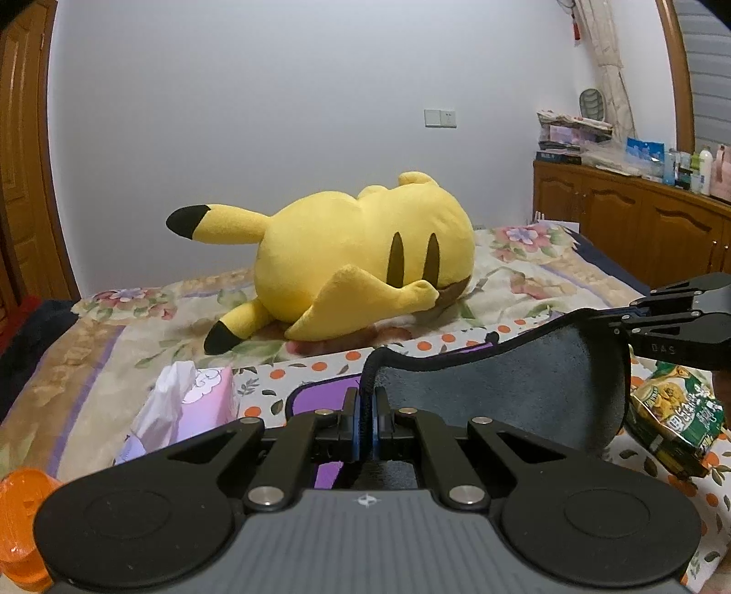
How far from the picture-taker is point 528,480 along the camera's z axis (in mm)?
61

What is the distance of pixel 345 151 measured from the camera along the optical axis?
1427 millimetres

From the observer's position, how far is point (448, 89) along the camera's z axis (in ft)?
4.549

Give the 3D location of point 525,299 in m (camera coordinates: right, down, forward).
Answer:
(0.307, -0.034, 0.625)

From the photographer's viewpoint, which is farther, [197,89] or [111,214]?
[111,214]

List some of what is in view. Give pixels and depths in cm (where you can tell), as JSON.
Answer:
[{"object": "wooden cabinet", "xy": [640, 229], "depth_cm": 106.3}, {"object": "orange container", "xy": [23, 526]}, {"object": "towel", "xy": [526, 389]}, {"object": "large yellow plush", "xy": [357, 265]}, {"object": "green snack bag", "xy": [672, 421]}, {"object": "pink tissue box", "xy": [188, 402], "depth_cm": 29.1}]

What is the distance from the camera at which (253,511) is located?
5.4 centimetres

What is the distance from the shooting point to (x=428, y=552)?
4.5cm

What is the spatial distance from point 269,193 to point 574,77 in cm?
196.6

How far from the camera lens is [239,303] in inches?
26.81

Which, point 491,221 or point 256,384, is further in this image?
point 491,221

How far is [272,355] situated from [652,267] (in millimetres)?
1450

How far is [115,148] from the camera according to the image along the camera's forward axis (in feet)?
3.630

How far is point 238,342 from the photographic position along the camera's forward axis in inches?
21.35

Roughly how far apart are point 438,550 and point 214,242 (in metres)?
0.532

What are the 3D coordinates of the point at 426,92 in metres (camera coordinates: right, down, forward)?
(0.276, -1.091, 1.376)

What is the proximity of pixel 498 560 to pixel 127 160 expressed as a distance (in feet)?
5.822

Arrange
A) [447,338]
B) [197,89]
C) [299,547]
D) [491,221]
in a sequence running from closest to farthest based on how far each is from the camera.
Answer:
1. [299,547]
2. [447,338]
3. [197,89]
4. [491,221]
